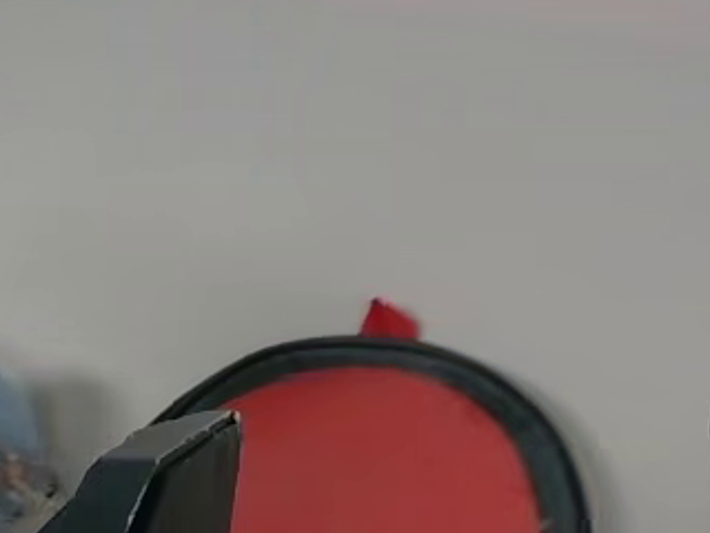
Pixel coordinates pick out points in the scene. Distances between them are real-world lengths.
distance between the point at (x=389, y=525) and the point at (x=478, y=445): 41 millimeters
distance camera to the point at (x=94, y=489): 74 millimeters
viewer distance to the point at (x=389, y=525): 277 millimeters
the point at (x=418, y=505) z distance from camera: 281 millimeters
